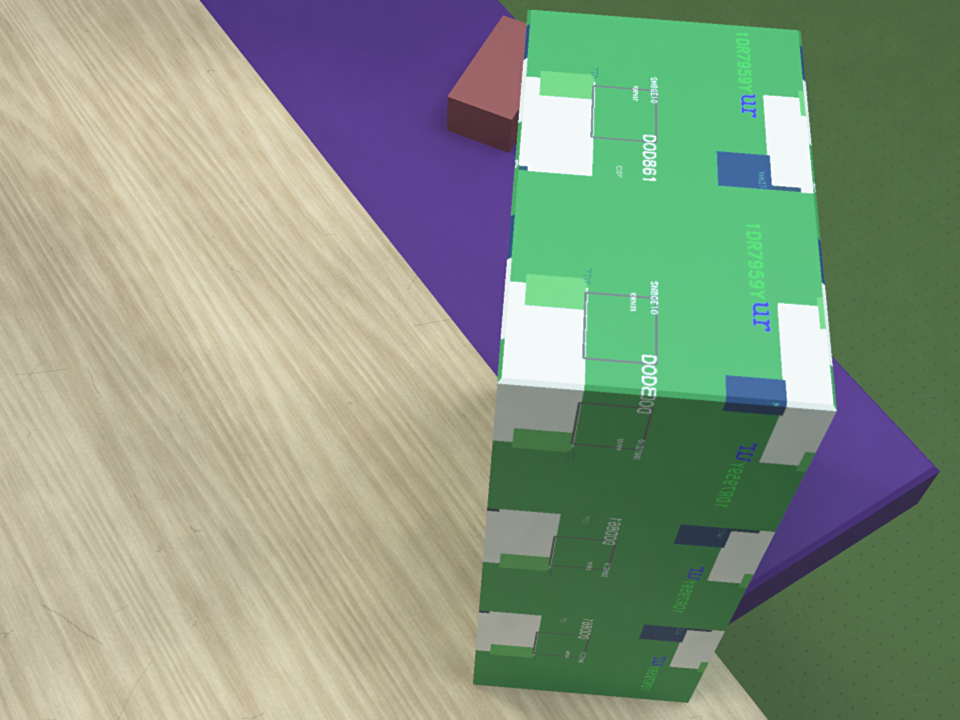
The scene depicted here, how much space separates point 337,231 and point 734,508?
231 mm

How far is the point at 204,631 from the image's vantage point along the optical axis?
0.369 meters

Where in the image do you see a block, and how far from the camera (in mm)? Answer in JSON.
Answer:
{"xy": [491, 89], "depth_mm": 475}

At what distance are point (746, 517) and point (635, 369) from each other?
54 mm

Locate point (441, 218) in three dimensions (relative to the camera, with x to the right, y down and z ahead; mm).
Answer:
(-14, -52, 463)

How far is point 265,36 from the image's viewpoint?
513 mm

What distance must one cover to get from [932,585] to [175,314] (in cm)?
103.6

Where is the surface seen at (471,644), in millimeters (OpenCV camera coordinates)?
(-2, 83, 369)

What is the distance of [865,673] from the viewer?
1217mm

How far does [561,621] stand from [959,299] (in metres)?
1.280

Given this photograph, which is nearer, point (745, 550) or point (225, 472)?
point (745, 550)

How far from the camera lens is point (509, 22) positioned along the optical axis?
19.53 inches

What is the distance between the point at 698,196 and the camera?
25.6 cm

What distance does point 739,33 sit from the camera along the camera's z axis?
0.283 metres

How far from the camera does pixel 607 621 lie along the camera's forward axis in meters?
0.317

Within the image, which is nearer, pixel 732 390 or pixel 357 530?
pixel 732 390

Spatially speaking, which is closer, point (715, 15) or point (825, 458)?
point (825, 458)

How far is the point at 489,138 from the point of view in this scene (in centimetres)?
48.0
